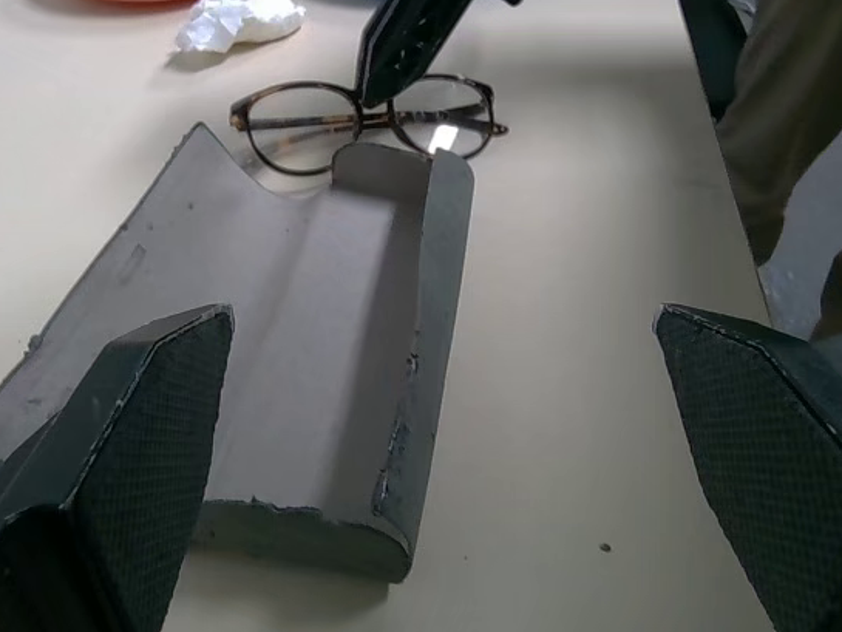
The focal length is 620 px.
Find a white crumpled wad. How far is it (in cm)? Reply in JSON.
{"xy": [241, 16], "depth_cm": 36.9}
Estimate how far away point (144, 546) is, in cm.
6.8
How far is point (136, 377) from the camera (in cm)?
6.9
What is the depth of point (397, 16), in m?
0.257
